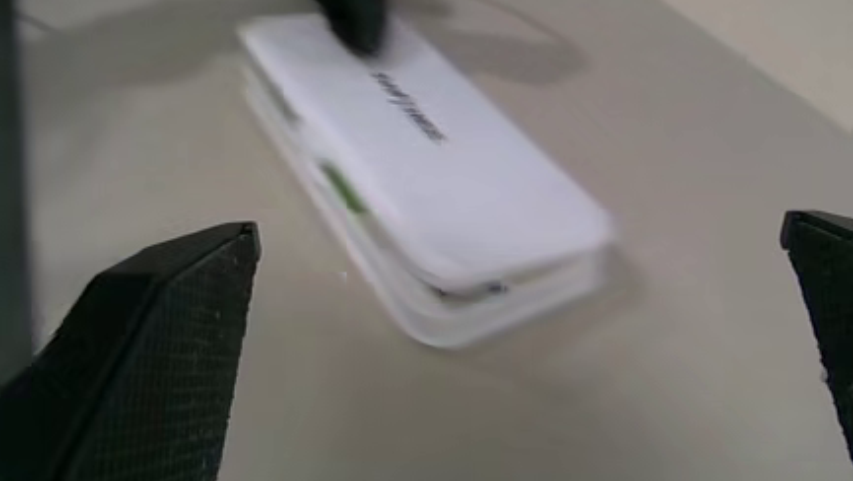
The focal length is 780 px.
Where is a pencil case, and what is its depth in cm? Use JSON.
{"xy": [454, 190], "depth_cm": 30.7}
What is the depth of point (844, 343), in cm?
8.7
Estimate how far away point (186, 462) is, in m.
0.075
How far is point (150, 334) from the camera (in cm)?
6.8
